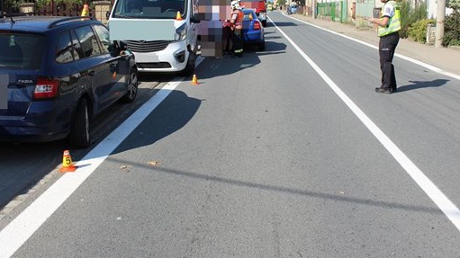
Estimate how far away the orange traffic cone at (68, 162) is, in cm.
518.8
